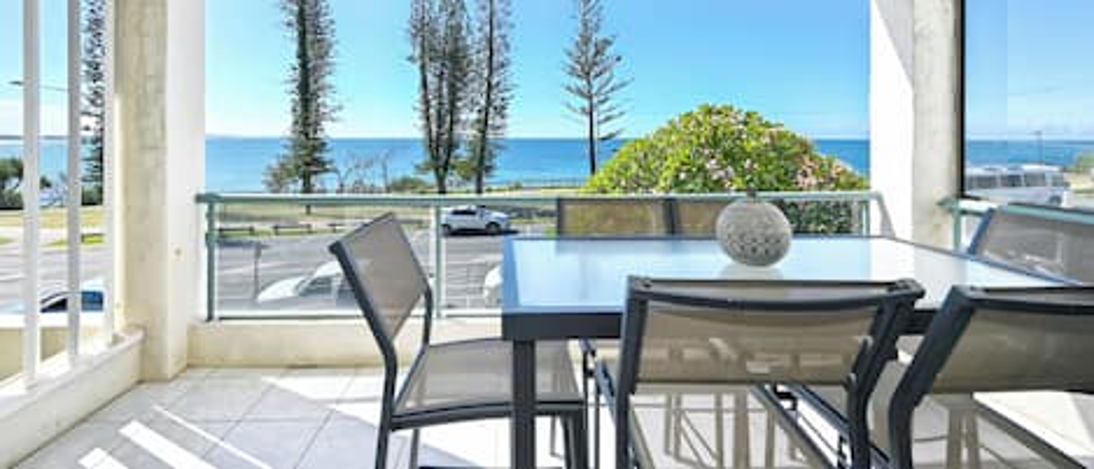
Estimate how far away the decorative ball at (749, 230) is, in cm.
218.0
